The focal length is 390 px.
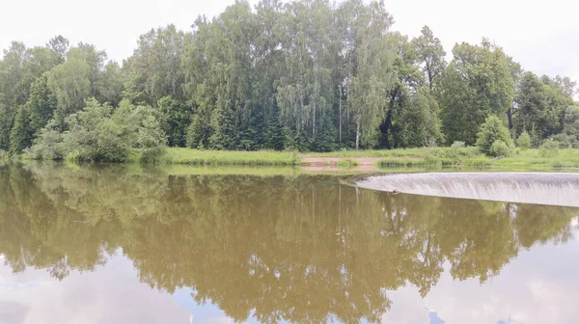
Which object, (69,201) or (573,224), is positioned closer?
(573,224)

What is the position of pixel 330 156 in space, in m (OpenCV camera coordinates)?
(3.34, -0.43, 31.75)

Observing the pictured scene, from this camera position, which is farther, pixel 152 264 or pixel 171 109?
pixel 171 109

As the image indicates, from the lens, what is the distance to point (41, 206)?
510 inches

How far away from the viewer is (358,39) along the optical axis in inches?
1294

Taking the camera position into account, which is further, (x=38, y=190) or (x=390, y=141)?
(x=390, y=141)

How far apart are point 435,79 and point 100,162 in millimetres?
33513

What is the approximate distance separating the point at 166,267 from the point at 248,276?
1.64m

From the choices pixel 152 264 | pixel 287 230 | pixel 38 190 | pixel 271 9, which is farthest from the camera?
pixel 271 9

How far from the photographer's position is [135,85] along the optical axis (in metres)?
44.1

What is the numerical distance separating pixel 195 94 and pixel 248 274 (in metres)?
34.1

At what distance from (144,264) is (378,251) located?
4880 mm

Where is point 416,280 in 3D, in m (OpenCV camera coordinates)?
(2.32, 2.16, 7.11)

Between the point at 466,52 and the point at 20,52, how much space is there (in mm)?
51315

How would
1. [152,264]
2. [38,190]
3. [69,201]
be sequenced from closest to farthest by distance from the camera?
[152,264] < [69,201] < [38,190]

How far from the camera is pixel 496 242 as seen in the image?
372 inches

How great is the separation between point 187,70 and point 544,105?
38615 mm

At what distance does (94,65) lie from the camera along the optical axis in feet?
150

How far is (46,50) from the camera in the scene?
4934 centimetres

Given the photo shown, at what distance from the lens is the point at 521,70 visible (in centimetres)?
4781

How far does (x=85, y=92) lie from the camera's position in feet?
140

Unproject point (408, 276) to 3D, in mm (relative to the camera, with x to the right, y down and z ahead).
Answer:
(2213, 2124, 7234)

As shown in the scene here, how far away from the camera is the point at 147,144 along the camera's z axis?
32.3m
